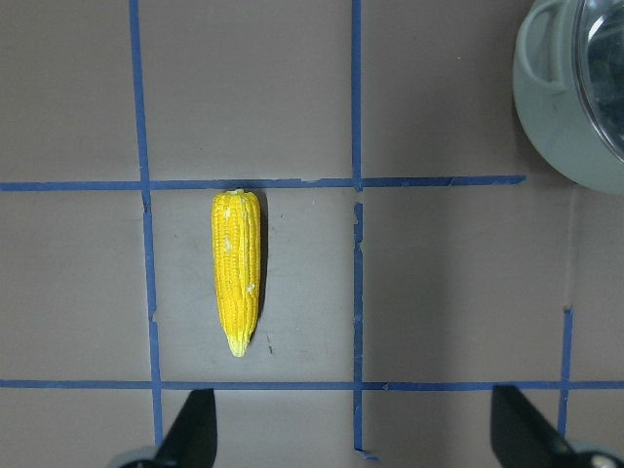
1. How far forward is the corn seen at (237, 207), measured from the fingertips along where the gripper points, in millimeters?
Close to 309 millimeters.
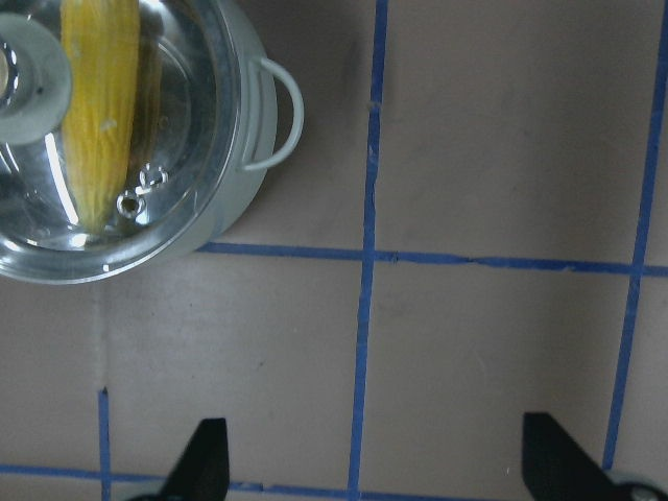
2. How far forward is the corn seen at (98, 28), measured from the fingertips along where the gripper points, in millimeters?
Close to 188 millimeters.
